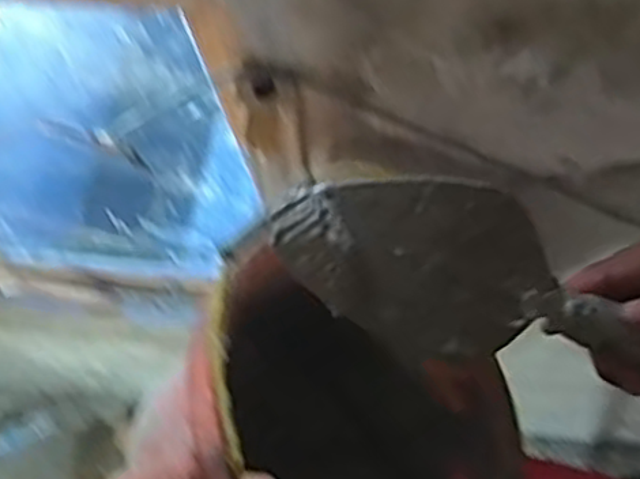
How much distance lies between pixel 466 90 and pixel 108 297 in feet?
3.692

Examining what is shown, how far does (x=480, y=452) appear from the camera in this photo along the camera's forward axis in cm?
66.2

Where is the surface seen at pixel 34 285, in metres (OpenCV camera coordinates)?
(-0.512, 0.082, 1.615)

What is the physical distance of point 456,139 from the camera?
792 mm

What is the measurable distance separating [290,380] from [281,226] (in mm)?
326

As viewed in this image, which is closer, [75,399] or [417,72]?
[417,72]

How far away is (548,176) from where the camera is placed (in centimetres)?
82.3

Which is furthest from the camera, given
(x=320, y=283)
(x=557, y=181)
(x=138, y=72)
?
(x=138, y=72)

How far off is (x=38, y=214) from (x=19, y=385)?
1.049 m

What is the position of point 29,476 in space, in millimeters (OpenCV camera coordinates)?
(-811, 664, 2511)

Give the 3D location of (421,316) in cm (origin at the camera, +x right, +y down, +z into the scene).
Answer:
(4.8, 3.6, 42.0)

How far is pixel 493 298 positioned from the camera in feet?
1.386

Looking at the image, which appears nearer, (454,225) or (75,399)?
(454,225)

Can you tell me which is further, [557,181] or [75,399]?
[75,399]

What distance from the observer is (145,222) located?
1417 mm

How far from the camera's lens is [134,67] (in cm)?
91.7

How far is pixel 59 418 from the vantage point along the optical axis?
2.526 meters

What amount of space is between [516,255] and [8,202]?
4.048ft

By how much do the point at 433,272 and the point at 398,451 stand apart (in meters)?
0.310

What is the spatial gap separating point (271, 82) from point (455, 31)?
155 millimetres

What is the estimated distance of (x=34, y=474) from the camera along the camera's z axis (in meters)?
2.509

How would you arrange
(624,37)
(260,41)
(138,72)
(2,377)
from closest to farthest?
(624,37)
(260,41)
(138,72)
(2,377)

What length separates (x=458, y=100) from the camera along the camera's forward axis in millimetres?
712
